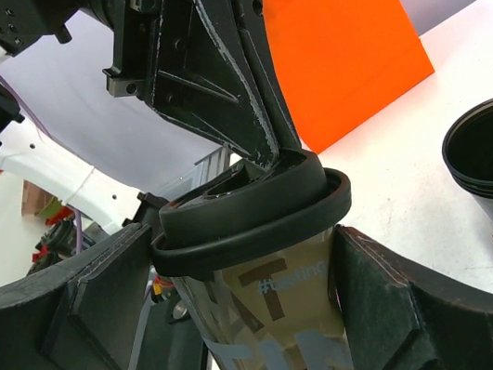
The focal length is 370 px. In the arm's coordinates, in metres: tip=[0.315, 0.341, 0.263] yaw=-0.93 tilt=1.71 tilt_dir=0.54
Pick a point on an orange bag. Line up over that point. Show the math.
Orange bag: at (348, 51)
Going straight down, the gripper lands at: (235, 221)
Offset right in the image ≈ 0.071 m
Offset up in the image ≈ 0.378 m
Image right, in the arm's axes = (cos(yaw), sin(yaw)) = (cos(-0.93), sin(-0.93)) = (0.598, -0.802)
Image up, in the arm's axes = (-sin(yaw), cos(yaw)) = (0.802, 0.598)
Move = offset right × image right + offset up × image up = 0.071 × (0.598, -0.802) + 0.378 × (0.802, 0.598) = (0.346, 0.169) m
New position = tip + move = (0.315, 0.341) + (0.346, 0.169) = (0.661, 0.510) m
Length of the move = √(0.346² + 0.169²) = 0.385 m
Lined up already (within 0.02 m)? 0.385 ≥ 0.02, so no
